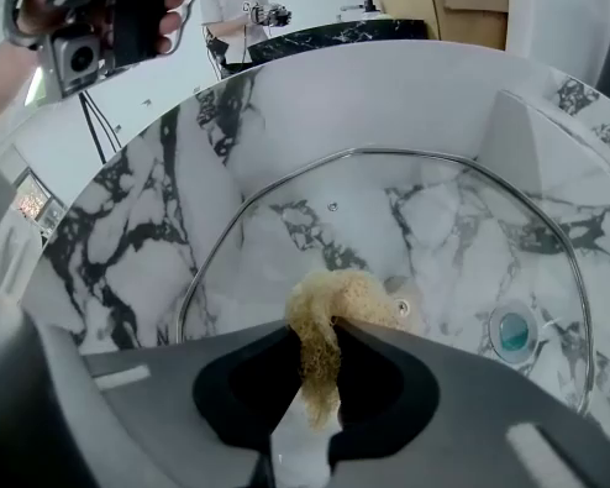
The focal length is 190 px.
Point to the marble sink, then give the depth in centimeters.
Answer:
(175,156), 13.5 centimeters

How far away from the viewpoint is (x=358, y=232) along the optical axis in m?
0.201

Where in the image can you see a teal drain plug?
(511, 329)

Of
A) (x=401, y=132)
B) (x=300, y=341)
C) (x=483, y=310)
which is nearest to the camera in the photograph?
(x=300, y=341)

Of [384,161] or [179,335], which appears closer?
[179,335]

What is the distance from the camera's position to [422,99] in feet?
0.413

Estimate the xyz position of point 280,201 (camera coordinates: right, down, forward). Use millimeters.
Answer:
(-34, -58, 255)

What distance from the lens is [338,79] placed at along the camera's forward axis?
0.405ft

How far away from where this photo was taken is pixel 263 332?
0.275ft

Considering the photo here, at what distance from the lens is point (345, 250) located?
0.194m

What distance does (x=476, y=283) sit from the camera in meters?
0.135

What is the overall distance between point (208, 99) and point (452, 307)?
0.296m

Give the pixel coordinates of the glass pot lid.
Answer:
[424,230]

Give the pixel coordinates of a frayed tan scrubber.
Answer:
(332, 299)

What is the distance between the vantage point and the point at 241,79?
12.6 cm

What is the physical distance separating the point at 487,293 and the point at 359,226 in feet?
0.490

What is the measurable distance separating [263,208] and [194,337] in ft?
0.594

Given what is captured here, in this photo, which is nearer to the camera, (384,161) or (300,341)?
(300,341)

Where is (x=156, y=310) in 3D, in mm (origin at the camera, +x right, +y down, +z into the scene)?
(-103, 47, 110)

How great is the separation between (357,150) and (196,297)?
209mm

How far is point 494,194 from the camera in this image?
0.154m
